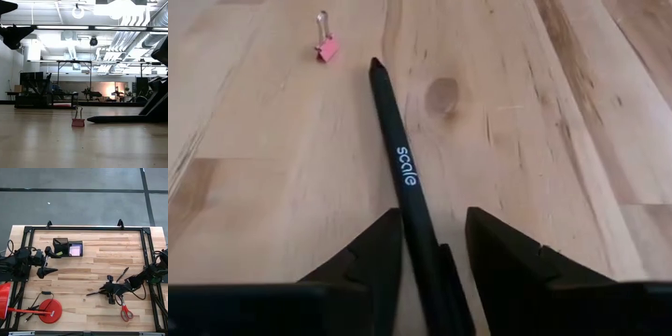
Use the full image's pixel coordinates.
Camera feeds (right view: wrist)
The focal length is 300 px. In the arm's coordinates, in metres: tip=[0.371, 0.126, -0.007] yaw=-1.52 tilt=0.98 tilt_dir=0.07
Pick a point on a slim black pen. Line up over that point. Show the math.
Slim black pen: at (402, 168)
Going straight down, the gripper lands at: (440, 225)
Offset right in the picture ≈ -0.014 m
Offset up in the picture ≈ 0.021 m
Picture right, in the arm's axes = (cos(yaw), sin(yaw)) = (cos(-1.52), sin(-1.52)) = (0.051, -0.999)
Picture up, in the arm's axes = (-sin(yaw), cos(yaw)) = (0.999, 0.051)
Move = offset right × picture right + offset up × picture up = -0.014 × (0.051, -0.999) + 0.021 × (0.999, 0.051) = (0.020, 0.015) m
Target = tip + move = (0.371, 0.126) + (0.020, 0.015) = (0.391, 0.141) m
Length of the move = √(0.020² + 0.015²) = 0.025 m
Already lined up (within 0.02 m)? 0.025 ≥ 0.02, so no
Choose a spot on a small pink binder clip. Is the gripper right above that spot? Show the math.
Small pink binder clip: at (327, 47)
Going straight down, the gripper lands at: (440, 225)
Offset right in the picture ≈ -0.059 m
Offset up in the picture ≈ 0.105 m
Picture right, in the arm's axes = (cos(yaw), sin(yaw)) = (cos(-1.52), sin(-1.52)) = (0.051, -0.999)
Picture up, in the arm's axes = (-sin(yaw), cos(yaw)) = (0.999, 0.051)
Move = offset right × picture right + offset up × picture up = -0.059 × (0.051, -0.999) + 0.105 × (0.999, 0.051) = (0.102, 0.064) m
Target = tip + move = (0.371, 0.126) + (0.102, 0.064) = (0.473, 0.190) m
Length of the move = √(0.102² + 0.064²) = 0.120 m
Lined up (within 0.02 m)? 0.120 ≥ 0.02, so no
